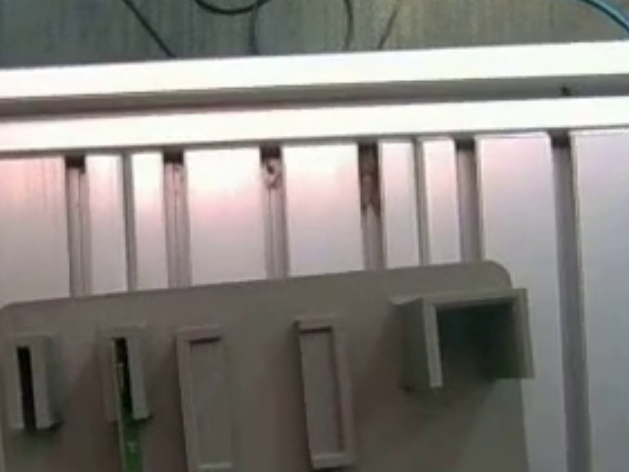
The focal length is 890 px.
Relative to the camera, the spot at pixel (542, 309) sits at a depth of 372 millimetres.
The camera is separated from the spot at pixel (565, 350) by 374 millimetres.
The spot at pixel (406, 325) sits 345 millimetres from the camera.
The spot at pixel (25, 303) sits 340 millimetres from the camera.
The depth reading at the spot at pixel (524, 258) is 375 millimetres.
